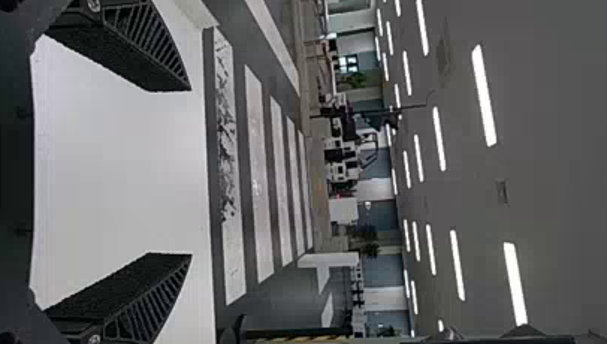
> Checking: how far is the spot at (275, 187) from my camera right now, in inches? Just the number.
163.0
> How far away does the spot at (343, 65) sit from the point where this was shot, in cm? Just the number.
1364.4
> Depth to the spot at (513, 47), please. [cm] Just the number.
321.2
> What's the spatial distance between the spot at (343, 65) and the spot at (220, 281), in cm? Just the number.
1268.4
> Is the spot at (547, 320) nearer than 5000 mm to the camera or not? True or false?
true
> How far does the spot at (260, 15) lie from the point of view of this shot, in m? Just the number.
4.318
